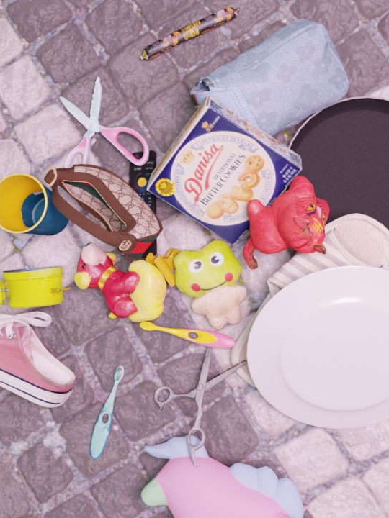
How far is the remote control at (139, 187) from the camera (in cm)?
92.6
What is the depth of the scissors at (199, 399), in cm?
86.8
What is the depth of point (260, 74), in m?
0.801
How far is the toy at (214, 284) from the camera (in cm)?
89.0
